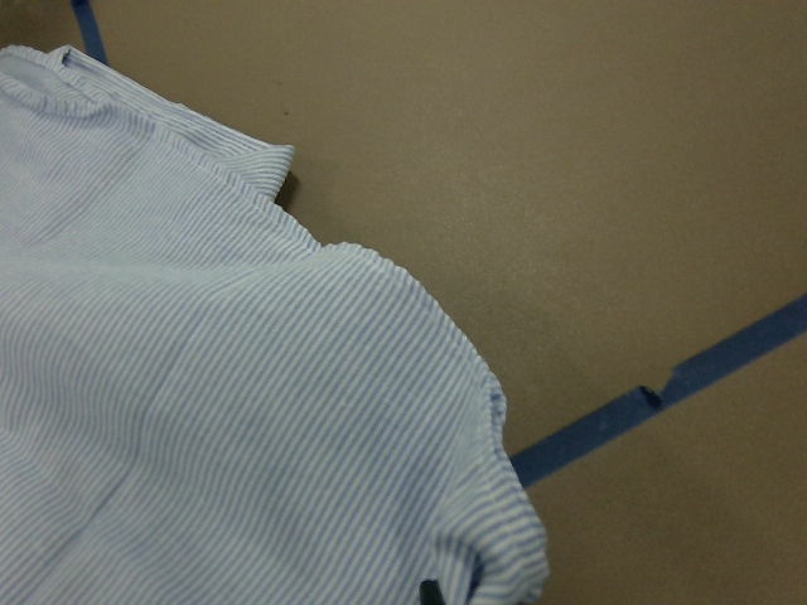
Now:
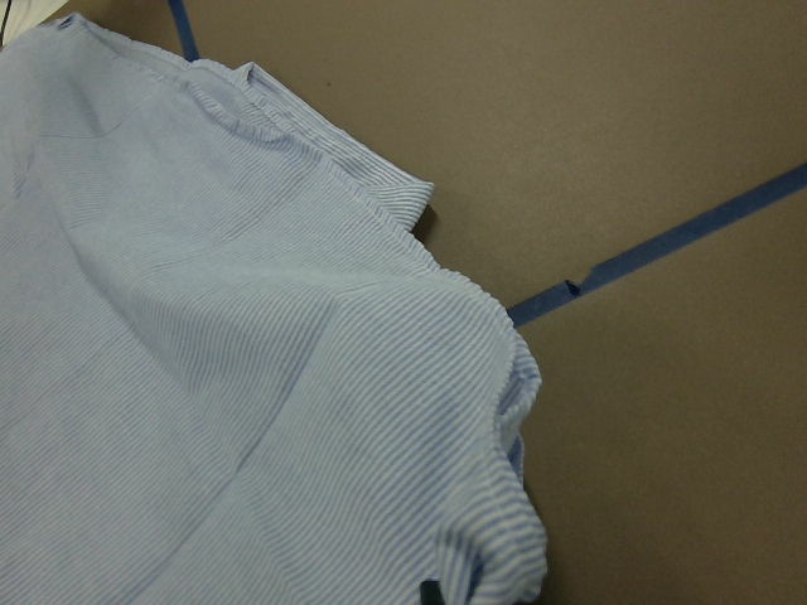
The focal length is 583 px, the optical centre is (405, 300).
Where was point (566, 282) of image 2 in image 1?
[641, 389]
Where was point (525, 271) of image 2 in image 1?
[578, 371]
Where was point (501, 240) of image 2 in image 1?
[538, 325]
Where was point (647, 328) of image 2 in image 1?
[765, 457]
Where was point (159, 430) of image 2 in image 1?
out of view
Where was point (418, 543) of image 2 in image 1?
out of view
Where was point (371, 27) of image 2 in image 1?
[337, 44]
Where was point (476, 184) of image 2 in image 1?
[494, 247]
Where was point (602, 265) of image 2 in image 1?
[685, 363]
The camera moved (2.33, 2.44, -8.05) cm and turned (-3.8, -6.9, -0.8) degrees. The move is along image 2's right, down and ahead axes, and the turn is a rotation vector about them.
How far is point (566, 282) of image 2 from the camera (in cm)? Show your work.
Match in image 1: (641, 389)
Lens distortion: small
Corrected for the turn = (641, 389) rotated by (3.8, 6.9, 0.8) degrees = (724, 358)
Disparity in x = 724 − 566 = 158 px
Pixels from centre = 724 − 405 = 319 px
Depth = (focal length × move right − pixels from centre × move ahead) / disparity = (583 × 2.33 − 319 × (-8.05)) / 158 = (1358.39 − (-2567.95)) / 158 = 3926.34 / 158 = 24.9 cm
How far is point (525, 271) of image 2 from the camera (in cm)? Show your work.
Match in image 1: (578, 371)
Lens distortion: small
Corrected for the turn = (578, 371) rotated by (3.8, 6.9, 0.8) degrees = (655, 337)
Disparity in x = 655 − 525 = 130 px
Pixels from centre = 655 − 405 = 250 px
Depth = (focal length × move right − pixels from centre × move ahead) / disparity = (583 × 2.33 − 250 × (-8.05)) / 130 = (1358.39 − (-2012.5)) / 130 = 3370.89 / 130 = 25.9 cm
